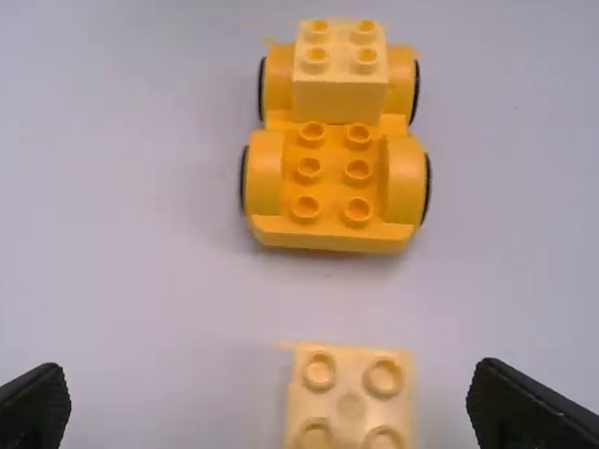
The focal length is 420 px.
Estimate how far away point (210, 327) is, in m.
0.14
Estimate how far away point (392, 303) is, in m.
0.14
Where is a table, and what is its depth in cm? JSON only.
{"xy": [110, 240], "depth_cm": 15.8}
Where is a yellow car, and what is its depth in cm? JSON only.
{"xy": [333, 230], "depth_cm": 13.1}
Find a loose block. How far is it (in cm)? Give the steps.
Location: (351, 409)
Endpoints: (285, 412), (411, 421)
Span in pixels = √((411 - 285)² + (421 - 412)²) = 126 px
Real span ≈ 3.1 cm
Distance from the camera = focal length × real span / span in pixels = 420 × 3.1 / 126 = 10.3 cm
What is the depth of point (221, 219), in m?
0.16
